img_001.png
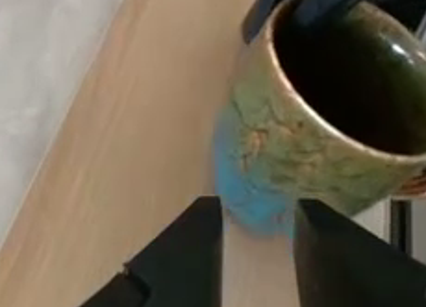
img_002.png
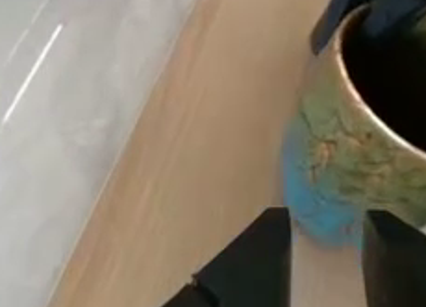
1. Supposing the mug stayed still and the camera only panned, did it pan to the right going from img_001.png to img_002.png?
No.
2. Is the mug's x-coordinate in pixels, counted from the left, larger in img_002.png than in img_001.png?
Yes.
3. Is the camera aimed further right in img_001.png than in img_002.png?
Yes.
